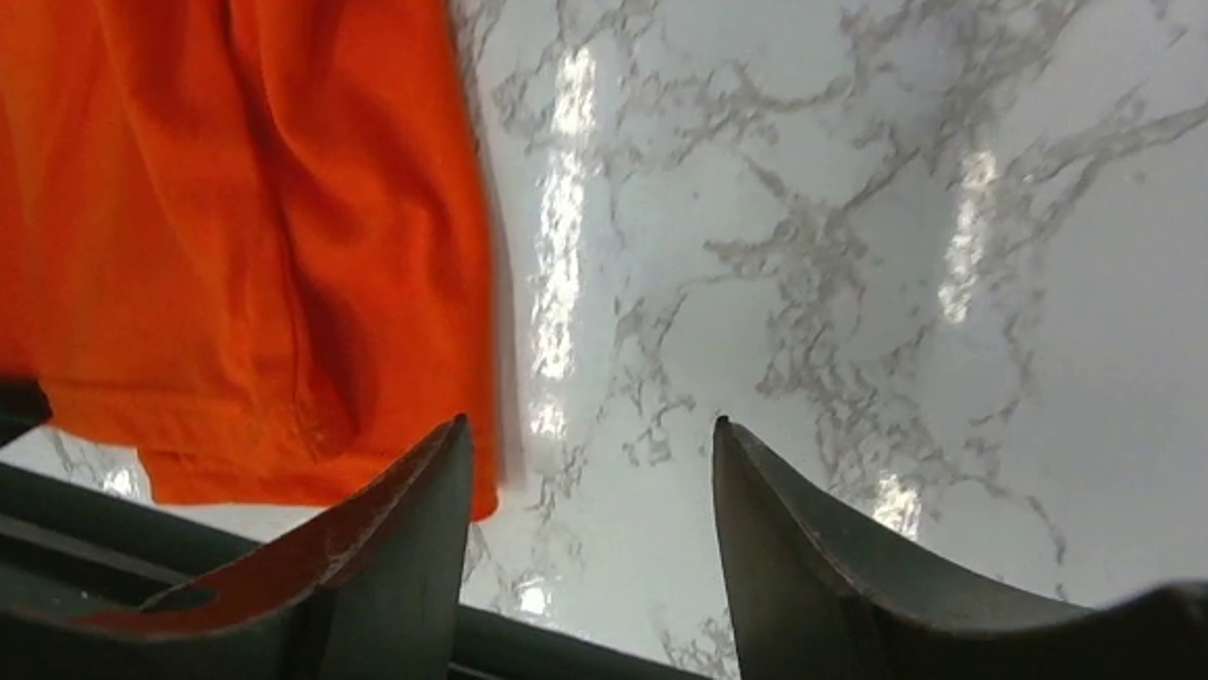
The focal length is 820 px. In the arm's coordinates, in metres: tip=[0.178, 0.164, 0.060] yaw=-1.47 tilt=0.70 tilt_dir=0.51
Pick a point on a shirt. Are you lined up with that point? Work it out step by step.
Shirt: at (211, 138)
Going straight down, the gripper lands at: (656, 369)
Gap right in the image ≈ -0.108 m
Gap up in the image ≈ 0.054 m
Image right, in the arm's axes = (cos(yaw), sin(yaw)) = (cos(-1.47), sin(-1.47)) = (0.101, -0.995)
Image up, in the arm's axes = (-sin(yaw), cos(yaw)) = (0.995, 0.101)
Move = gap right · image right + gap up · image up = -0.108 · (0.101, -0.995) + 0.054 · (0.995, 0.101) = (0.043, 0.113) m
New position = tip + move = (0.178, 0.164) + (0.043, 0.113) = (0.221, 0.277) m
Distance to move = √(0.043² + 0.113²) = 0.121 m
Lined up (within 0.02 m)? 0.121 ≥ 0.02, so no
